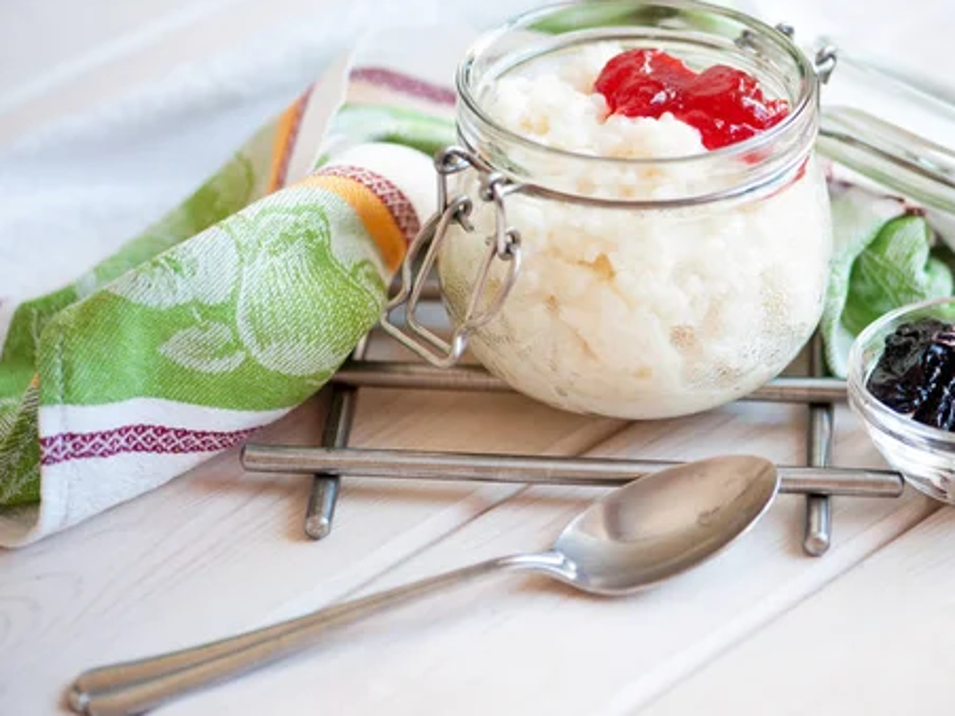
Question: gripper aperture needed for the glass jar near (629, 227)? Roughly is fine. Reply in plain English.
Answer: Width-wise, the glass jar near (629, 227) comes in at 0.11 m.

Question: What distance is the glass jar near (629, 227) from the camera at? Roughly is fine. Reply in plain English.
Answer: Along the camera's viewing axis, the glass jar near (629, 227) is 0.60 m out.

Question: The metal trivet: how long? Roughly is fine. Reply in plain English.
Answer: The longest measurement of the metal trivet is around 0.16 m.

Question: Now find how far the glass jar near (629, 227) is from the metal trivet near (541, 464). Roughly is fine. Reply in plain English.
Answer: Straight-line distance, the metal trivet near (541, 464) to the glass jar near (629, 227): 0.07 m.

